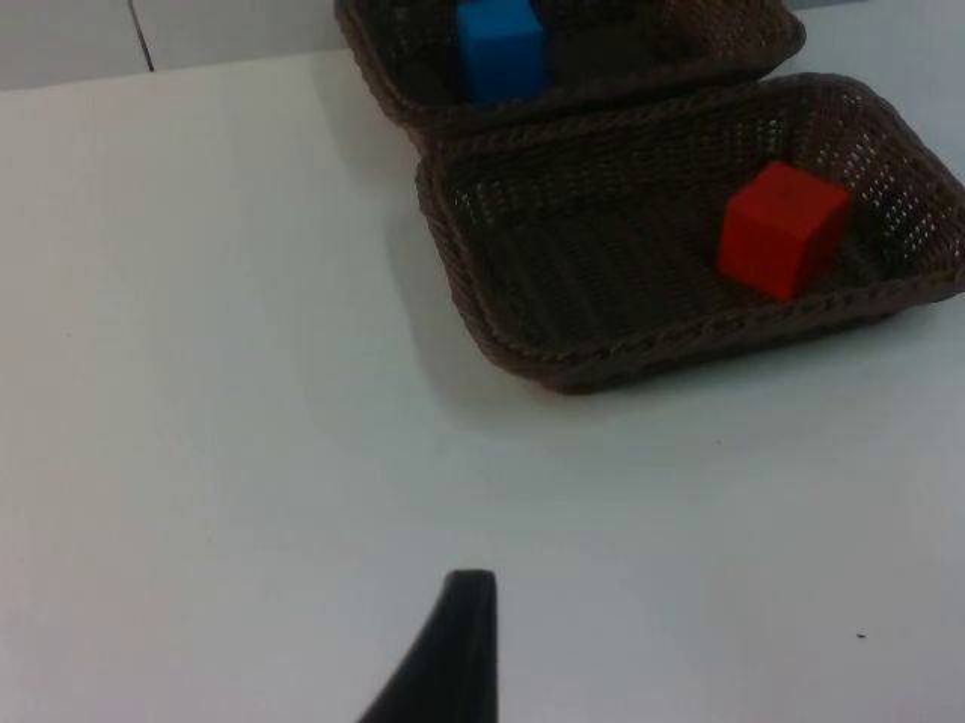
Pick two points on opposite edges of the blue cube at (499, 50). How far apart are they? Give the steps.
Real size ≈ 5.6 cm
Opposite edges: (461, 53), (543, 47)
Size in pixels = √((543 − 461)² + (53 − 47)²) = 82 px
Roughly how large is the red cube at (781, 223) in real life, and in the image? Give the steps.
Real size ≈ 7.0 cm
Opposite edges: (751, 287), (807, 171)
Size in pixels = √((807 − 751)² + (287 − 171)²) = 129 px
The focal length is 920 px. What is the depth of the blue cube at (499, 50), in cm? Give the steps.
Distance from the camera = focal length × real size ÷ size in pixels = 920 × 5.6 ÷ 82 = 62.8 cm
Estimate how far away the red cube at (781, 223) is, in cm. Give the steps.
Distance from the camera = focal length × real size ÷ size in pixels = 920 × 7.0 ÷ 129 = 49.9 cm
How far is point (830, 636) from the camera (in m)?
0.417
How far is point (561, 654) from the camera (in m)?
0.413
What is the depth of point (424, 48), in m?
0.700
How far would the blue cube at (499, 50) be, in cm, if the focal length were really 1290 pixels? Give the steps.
Distance from the camera = focal length × real size ÷ size in pixels = 1290 × 5.6 ÷ 82 = 88.1 cm
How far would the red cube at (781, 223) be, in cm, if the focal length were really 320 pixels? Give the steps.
Distance from the camera = focal length × real size ÷ size in pixels = 320 × 7.0 ÷ 129 = 17.4 cm
